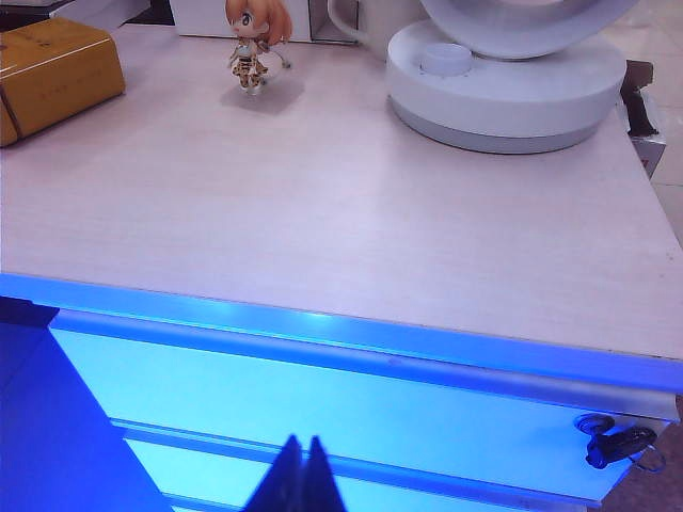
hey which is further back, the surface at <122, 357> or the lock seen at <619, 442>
The surface at <122, 357>
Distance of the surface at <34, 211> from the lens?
About 13.9 inches
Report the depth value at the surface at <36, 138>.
About 16.9 inches
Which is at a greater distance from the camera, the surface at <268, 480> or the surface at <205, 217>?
The surface at <205, 217>
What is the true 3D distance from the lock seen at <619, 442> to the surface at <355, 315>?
About 7.1 inches
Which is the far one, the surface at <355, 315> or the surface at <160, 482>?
The surface at <160, 482>
